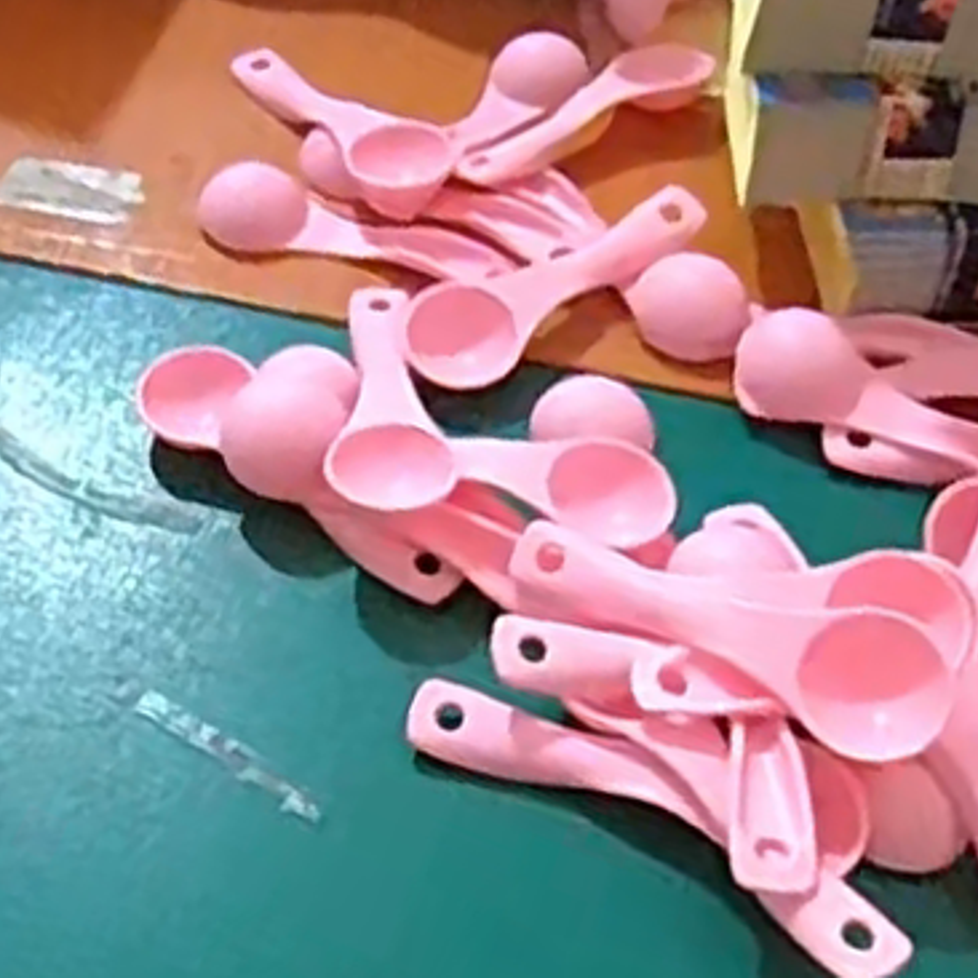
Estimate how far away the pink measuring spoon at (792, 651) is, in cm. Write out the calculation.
Opposite edges: (529, 530), (948, 719)
Physical size parallel to the image plane: about 11.7 cm
Size in pixels = sqrt((948 - 529)^2 + (719 - 530)^2) = 460 px
Focal length: about 1560 px
Depth = focal length * physical size / size in pixels = 1560 * 11.7 / 460 = 39.7 cm
